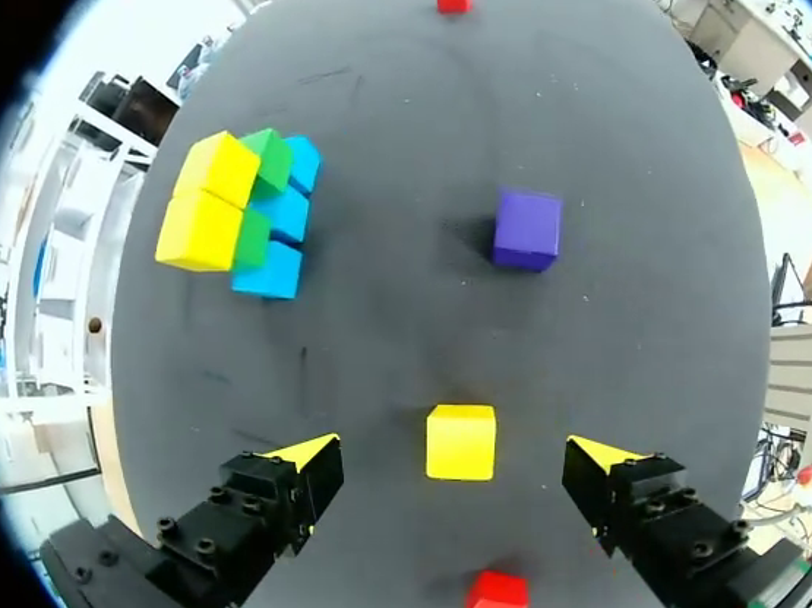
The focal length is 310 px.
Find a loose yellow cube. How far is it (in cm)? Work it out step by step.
Pixel: (460, 442)
Opposite edges: (426, 443), (495, 443)
Size in the image = 495 − 426 = 69 px
Physical size ≈ 3.0 cm
Depth = focal length × physical size ÷ size in the image = 310 × 3.0 ÷ 69 = 13.5 cm
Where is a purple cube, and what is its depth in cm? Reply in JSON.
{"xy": [525, 230], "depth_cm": 13.2}
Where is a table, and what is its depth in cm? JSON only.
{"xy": [410, 338], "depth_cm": 16.4}
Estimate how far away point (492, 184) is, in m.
0.166
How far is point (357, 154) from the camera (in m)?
0.176
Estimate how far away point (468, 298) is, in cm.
16.2
